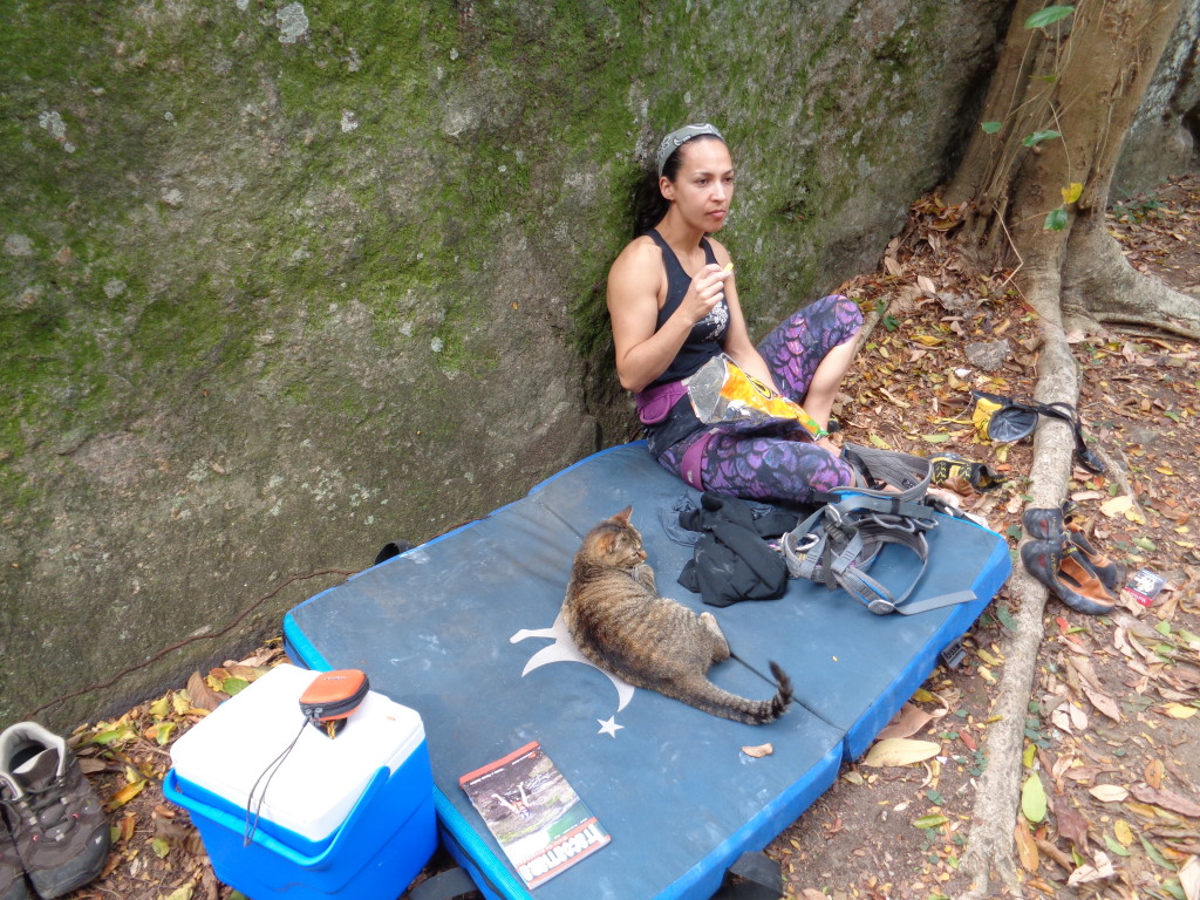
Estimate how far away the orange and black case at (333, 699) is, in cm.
192.1
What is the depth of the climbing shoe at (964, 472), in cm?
379.7
